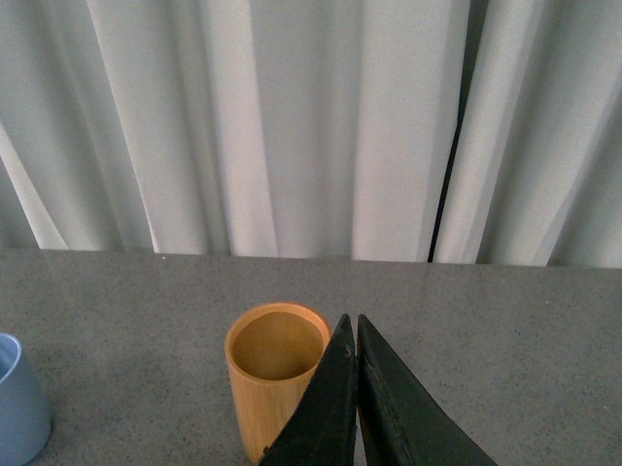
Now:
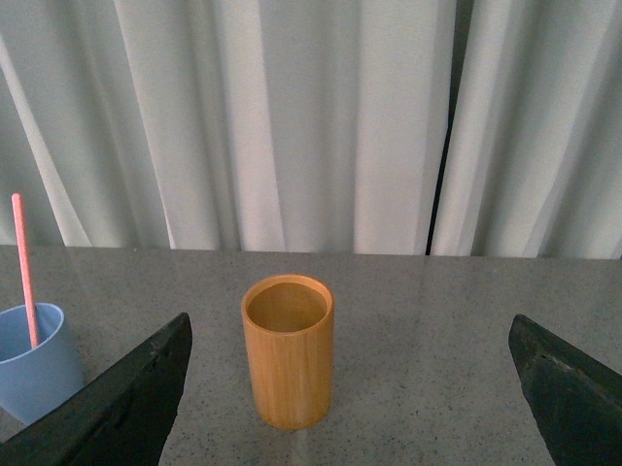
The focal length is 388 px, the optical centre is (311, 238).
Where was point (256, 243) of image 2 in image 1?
[246, 247]
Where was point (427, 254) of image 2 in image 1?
[429, 261]
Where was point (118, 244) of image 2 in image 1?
[97, 246]
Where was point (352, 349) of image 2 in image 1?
hidden
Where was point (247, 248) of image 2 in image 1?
[237, 252]
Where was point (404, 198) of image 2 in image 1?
[407, 203]
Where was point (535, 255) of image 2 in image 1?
[544, 264]
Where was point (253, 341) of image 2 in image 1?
[238, 386]
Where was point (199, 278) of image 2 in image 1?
[184, 287]
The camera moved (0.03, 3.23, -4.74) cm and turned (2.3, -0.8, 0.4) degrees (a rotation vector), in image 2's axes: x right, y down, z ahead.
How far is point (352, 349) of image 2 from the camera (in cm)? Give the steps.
Same point in image 1: hidden, so can't triangulate
Depth ≈ 46.2 cm
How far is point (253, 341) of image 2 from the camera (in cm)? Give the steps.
Same point in image 1: (238, 386)
Lens distortion: small
Corrected for the turn = (238, 386) rotated by (-2.3, 0.8, -0.4) degrees = (244, 404)
Parallax in y = 404 − 341 = 63 px
Pixels from centre = 404 − 238 = 166 px
Depth = (focal length × move down − pixels from centre × move ahead) / parallax = (388 × 3.23 − 166 × (-4.74)) / 63 = (1253.24 − (-786.84)) / 63 = 2040.08 / 63 = 32.4 cm
